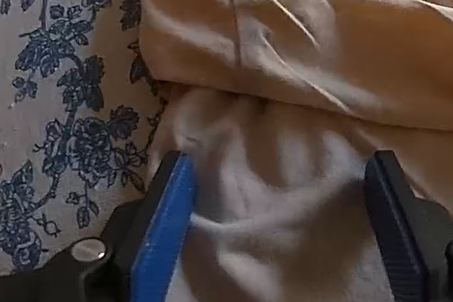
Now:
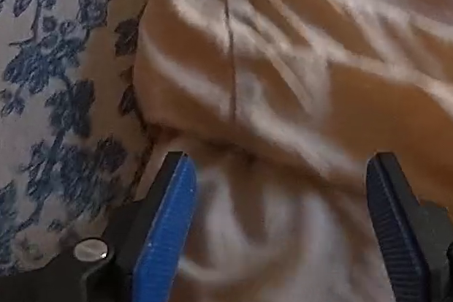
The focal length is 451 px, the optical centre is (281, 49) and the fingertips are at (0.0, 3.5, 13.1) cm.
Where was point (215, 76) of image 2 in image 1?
[217, 26]
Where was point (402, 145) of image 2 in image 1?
[416, 68]
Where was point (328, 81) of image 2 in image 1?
[333, 17]
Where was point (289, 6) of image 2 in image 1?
out of view
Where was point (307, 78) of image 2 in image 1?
[311, 17]
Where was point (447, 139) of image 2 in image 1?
out of view
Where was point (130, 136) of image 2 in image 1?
[141, 101]
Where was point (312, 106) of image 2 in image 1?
[319, 42]
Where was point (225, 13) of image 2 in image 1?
out of view
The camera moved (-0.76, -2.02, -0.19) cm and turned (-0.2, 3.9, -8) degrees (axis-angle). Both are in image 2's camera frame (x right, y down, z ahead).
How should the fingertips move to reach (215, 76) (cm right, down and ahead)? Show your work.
In image 1: (217, 26)
Lens distortion: small
Corrected for the turn = (217, 26) rotated by (0.2, -3.9, 8) degrees = (189, 13)
Parallax in y = 13 - 76 = -63 px
Pixels from centre = 13 - 49 = -36 px
Depth = (focal length * move down - pixels from centre * move ahead) / parallax = (451 * (-2.02) - (-36) * (-0.19)) / (-63) = (-911.02 - 6.84) / (-63) = -917.86 / (-63) = 14.6 cm
Right of the camera = (x - centre x) * depth / focal length = (215 - 281) * 14.6 / 451 = -2.1 cm
Down from the camera = (y - centre y) * depth / focal length = (76 - 49) * 14.6 / 451 = 0.9 cm
From the fingertips = (right, down, depth) - fingertips = (-2.1, 0.9, 14.6) - (0.0, 3.5, 13.1) = (-2.1, -2.6, 1.5) cm
Between the fingers? no
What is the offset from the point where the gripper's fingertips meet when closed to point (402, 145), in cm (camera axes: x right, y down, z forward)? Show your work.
In image 1: (416, 68)
Lens distortion: small
Corrected for the turn = (416, 68) rotated by (0.2, -3.9, 8) degrees = (379, 82)
Parallax in y = 82 - 145 = -63 px
Pixels from centre = 82 - 49 = 33 px
Depth = (focal length * move down - pixels from centre * move ahead) / parallax = (451 * (-2.02) - 33 * (-0.19)) / (-63) = (-911.02 - (-6.27)) / (-63) = -904.75 / (-63) = 14.4 cm
Right of the camera ~ 4.0 cm
Down from the camera ~ 3.2 cm
From the fingertips = (right, down, depth) - fingertips = (4.0, 3.2, 14.4) - (0.0, 3.5, 13.1) = (4.0, -0.3, 1.3) cm
Between the fingers? maybe
